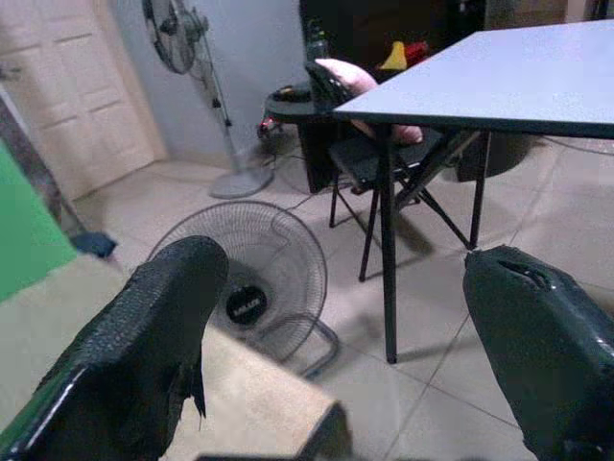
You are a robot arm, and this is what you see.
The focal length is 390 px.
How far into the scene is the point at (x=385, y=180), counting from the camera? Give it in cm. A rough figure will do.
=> 76
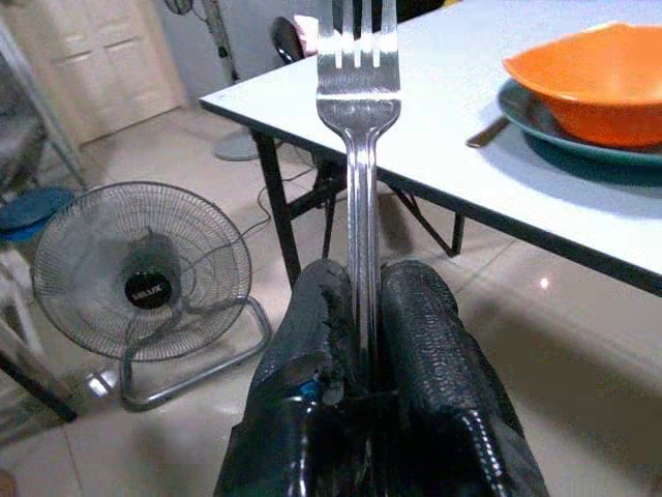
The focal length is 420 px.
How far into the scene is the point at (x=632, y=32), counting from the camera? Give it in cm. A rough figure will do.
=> 37
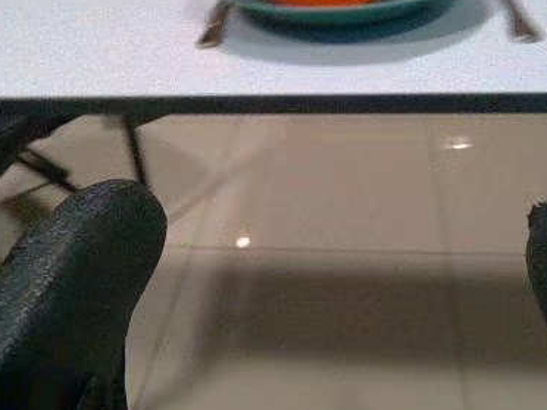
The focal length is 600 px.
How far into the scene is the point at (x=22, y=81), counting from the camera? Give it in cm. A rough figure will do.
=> 43
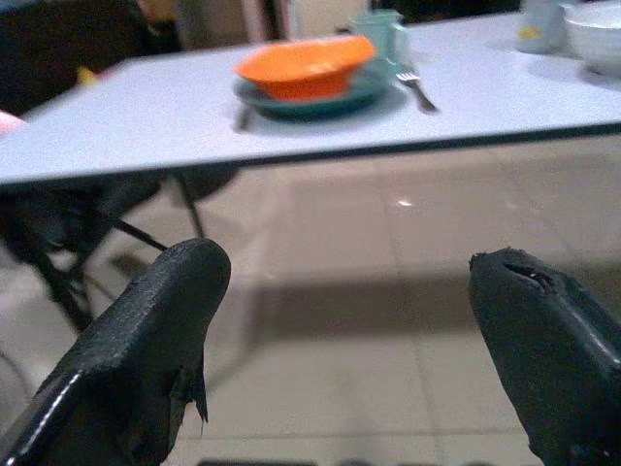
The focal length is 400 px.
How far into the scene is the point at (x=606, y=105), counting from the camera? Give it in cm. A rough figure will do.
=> 41
